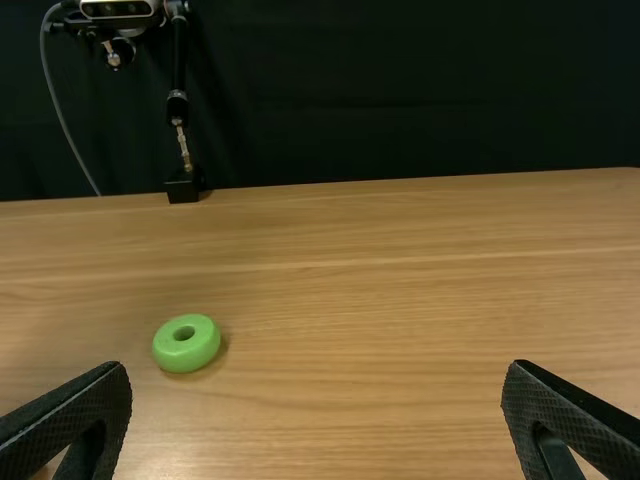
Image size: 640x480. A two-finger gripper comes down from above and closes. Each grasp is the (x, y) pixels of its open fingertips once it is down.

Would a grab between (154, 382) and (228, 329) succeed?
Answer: Yes

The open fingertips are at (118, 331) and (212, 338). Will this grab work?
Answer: No

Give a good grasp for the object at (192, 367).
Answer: [[142, 366], [232, 332]]

